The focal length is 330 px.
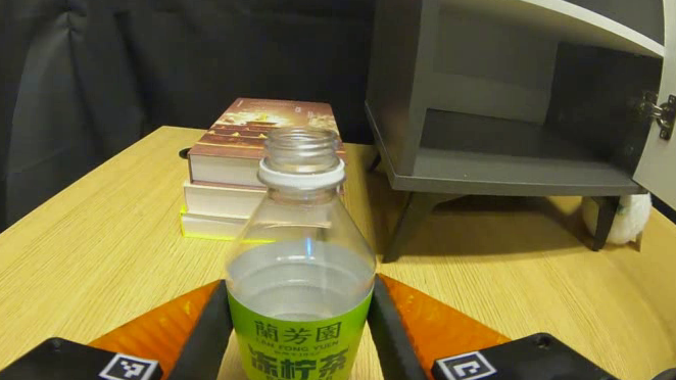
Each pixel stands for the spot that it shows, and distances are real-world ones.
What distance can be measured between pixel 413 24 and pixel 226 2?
0.551 m

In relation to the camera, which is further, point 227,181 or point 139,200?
point 139,200

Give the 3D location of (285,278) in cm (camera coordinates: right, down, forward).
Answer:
(-1.8, 3.7, 11.4)

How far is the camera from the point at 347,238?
12.5cm

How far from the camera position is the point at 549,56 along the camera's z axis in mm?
470

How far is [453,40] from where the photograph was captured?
462 millimetres

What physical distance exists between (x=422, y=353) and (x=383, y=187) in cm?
46.2

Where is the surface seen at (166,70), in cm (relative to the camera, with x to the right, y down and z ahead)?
(-42.6, -32.7, 68.2)

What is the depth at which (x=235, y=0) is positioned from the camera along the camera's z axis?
0.581m

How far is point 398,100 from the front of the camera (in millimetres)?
312

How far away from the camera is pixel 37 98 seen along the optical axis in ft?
1.630

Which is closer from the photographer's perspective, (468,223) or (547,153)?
(547,153)

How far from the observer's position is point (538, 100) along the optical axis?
1.687ft

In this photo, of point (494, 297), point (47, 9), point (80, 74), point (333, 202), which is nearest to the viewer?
point (333, 202)

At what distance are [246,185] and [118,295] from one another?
0.642ft

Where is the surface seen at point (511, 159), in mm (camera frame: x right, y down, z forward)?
(206, -31, 348)

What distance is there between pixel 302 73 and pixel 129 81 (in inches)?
19.24

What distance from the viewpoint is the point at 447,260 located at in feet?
1.251

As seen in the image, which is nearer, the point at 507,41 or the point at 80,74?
the point at 507,41

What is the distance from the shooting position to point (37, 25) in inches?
16.60

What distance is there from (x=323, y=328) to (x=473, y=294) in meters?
0.279

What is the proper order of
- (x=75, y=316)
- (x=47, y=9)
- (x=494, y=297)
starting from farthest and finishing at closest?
(x=47, y=9)
(x=494, y=297)
(x=75, y=316)

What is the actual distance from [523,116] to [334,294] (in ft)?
1.875
